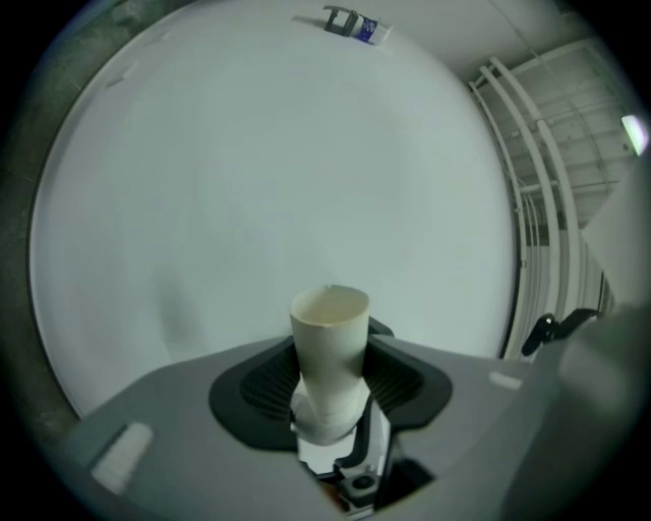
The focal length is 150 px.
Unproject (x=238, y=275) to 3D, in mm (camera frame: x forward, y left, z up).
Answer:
(186, 117, -20)

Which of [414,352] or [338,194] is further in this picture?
[338,194]

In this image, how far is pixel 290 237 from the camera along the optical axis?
204mm

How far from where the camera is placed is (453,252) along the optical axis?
0.960 feet

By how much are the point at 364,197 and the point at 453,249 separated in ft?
0.812

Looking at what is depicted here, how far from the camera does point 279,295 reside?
0.202 meters

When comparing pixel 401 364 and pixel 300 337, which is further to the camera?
pixel 300 337

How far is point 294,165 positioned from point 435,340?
0.440 metres

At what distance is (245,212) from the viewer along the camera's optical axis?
0.187 m

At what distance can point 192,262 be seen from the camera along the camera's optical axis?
0.167 metres

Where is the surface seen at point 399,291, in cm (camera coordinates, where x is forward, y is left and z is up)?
(25.1, -12.6, -5.5)

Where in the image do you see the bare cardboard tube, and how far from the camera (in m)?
(330, 331), 0.079 m

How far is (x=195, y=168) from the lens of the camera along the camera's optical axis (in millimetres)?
161

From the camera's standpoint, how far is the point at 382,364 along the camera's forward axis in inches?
3.19

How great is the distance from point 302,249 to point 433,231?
0.863 feet

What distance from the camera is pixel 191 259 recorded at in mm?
167

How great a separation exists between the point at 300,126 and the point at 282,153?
0.062 meters
